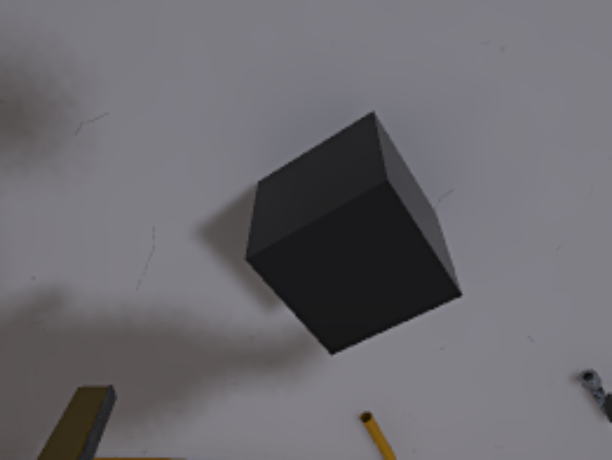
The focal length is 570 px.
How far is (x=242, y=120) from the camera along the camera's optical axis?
0.175 m

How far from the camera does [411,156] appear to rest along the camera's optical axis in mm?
181

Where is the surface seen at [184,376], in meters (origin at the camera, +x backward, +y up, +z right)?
(-0.237, -0.064, -0.052)

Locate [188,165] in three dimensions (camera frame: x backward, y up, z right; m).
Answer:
(-0.184, 0.019, -0.037)

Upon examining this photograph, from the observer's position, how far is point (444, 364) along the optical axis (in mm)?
231

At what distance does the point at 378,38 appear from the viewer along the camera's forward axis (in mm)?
162

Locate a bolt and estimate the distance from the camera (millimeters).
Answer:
(592, 383), 225 millimeters

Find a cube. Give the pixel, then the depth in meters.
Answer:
(350, 238), 0.146 meters

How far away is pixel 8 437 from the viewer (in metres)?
0.261

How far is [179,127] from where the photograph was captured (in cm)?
17.7

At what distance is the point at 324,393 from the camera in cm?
24.1

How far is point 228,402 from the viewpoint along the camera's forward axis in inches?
9.66
